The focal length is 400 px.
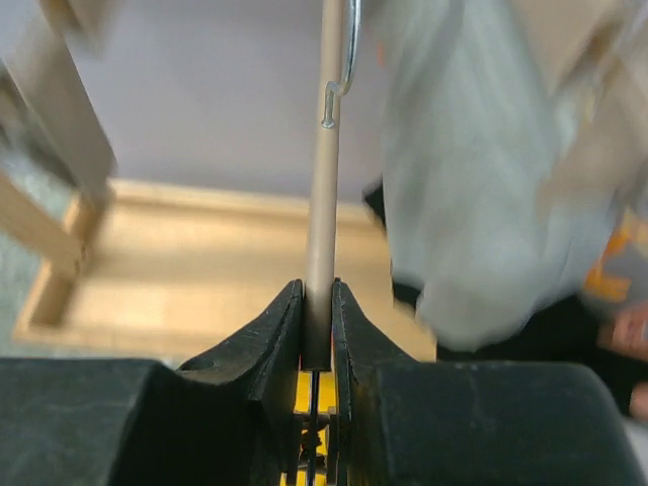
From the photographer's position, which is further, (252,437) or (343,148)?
(343,148)

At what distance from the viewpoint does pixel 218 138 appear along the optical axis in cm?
52.8

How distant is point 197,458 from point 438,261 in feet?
0.762

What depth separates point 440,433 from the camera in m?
0.030

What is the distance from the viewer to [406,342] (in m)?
0.558

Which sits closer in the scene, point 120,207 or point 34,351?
point 34,351

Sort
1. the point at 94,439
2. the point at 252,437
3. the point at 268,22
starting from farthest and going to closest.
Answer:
the point at 268,22 → the point at 252,437 → the point at 94,439

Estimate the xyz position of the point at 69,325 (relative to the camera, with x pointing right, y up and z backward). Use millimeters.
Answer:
(-359, -116, -539)

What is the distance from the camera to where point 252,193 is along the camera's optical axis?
627mm

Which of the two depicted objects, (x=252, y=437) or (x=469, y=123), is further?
(x=469, y=123)

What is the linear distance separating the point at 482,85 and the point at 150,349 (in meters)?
0.469

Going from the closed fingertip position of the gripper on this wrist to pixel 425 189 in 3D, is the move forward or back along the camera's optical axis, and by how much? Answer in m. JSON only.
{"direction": "forward", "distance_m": 0.127}

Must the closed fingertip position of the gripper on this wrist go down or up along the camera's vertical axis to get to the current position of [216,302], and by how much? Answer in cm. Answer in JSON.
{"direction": "down", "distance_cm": 6.9}

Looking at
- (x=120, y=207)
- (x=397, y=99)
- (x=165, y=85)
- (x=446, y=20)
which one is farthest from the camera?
(x=120, y=207)

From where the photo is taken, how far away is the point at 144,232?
61.1 centimetres

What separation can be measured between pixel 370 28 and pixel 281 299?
326 mm

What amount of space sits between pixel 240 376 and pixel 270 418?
0.064ft

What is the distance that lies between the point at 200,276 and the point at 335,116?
481mm

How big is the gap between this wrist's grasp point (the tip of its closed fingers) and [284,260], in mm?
460

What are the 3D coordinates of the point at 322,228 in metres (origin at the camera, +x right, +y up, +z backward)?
(-0.003, 0.004, -0.139)

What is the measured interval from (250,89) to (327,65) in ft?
1.042

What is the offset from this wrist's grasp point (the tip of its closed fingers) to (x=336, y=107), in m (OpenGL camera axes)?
(0.007, 0.071, -0.007)

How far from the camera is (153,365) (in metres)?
0.035

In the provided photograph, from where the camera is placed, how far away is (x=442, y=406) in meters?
0.031

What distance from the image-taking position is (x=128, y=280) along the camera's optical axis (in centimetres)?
57.4

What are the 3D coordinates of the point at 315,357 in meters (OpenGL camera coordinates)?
(-0.005, -0.036, -0.123)

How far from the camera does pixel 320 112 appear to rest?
0.156m
